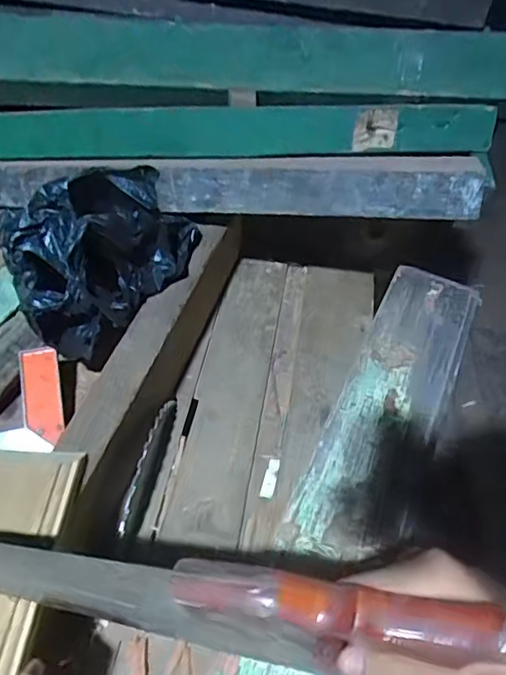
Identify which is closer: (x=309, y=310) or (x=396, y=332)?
(x=396, y=332)

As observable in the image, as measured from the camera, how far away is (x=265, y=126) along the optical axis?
695mm

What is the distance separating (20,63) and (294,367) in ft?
1.813

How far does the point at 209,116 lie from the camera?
68.7cm

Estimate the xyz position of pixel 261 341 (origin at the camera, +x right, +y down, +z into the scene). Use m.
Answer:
(0.012, 0.005, 0.706)

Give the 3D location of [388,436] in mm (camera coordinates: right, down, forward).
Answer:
(143, 104, 558)

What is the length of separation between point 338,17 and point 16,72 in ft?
1.584

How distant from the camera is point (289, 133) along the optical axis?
0.695 meters

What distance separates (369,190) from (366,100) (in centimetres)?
18.6

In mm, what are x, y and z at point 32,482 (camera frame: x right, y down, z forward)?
(-170, 112, 408)

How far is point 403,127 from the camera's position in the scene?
0.605 meters

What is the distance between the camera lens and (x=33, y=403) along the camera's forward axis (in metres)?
0.572

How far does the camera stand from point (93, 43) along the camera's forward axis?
0.721 m

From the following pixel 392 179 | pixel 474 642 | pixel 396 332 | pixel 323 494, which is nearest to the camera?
pixel 474 642

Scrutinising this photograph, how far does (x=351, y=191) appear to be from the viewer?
57.7 cm

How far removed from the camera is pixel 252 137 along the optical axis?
710 millimetres

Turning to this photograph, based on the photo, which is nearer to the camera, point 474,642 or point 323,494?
point 474,642

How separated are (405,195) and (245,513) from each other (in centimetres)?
37.5

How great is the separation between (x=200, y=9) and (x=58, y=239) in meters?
0.534

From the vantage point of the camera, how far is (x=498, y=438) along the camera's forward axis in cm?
155.1

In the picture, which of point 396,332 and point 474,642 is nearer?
point 474,642

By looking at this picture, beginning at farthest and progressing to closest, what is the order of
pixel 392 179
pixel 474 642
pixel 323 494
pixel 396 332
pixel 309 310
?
pixel 309 310 > pixel 396 332 > pixel 392 179 > pixel 323 494 > pixel 474 642

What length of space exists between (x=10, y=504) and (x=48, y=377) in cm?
20.4
